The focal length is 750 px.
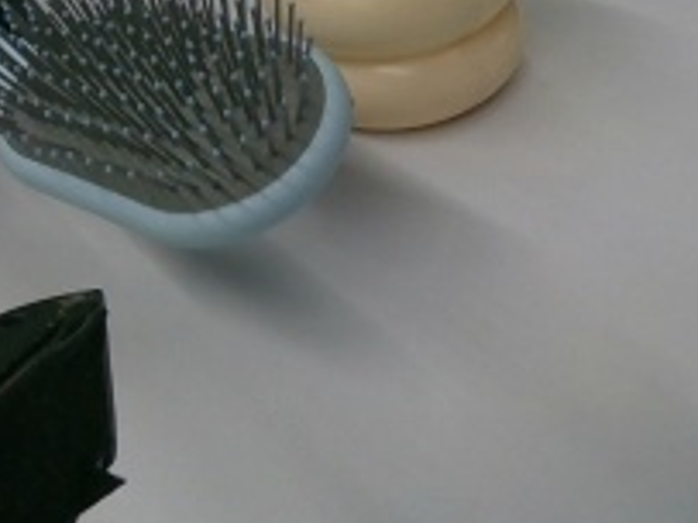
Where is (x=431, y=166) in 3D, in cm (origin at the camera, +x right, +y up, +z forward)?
(3.1, 3.6, 28.0)

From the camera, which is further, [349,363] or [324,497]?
[349,363]

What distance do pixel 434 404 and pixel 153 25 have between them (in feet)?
0.441

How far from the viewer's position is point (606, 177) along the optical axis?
10.24 inches

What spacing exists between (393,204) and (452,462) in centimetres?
10.5

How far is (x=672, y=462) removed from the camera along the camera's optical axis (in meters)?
0.184

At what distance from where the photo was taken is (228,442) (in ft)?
0.700

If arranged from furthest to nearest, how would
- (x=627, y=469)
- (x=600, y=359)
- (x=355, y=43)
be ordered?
(x=355, y=43) > (x=600, y=359) > (x=627, y=469)

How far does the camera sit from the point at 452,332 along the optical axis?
22.5cm

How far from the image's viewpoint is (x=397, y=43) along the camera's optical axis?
261 mm

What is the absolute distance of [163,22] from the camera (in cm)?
21.9

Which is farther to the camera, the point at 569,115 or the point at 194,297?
the point at 569,115

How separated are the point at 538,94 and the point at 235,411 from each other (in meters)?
0.176

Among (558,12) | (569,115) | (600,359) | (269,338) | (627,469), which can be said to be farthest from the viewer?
(558,12)

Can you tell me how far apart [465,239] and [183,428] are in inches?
4.26

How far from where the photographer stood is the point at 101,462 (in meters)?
0.083

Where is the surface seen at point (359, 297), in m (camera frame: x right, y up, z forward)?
(0.004, -0.012, 0.242)

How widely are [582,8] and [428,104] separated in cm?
11.6

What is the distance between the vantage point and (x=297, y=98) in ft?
0.662

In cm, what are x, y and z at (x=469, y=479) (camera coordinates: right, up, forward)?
(3.1, -5.6, 19.2)

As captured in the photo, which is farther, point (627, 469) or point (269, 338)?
point (269, 338)

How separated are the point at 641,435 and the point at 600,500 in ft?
0.073

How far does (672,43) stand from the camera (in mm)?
310
